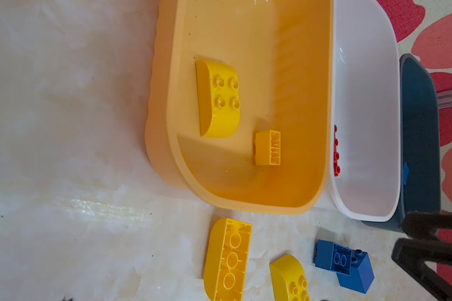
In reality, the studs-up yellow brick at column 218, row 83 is 37 mm wide.
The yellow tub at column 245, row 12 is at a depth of 263 mm.
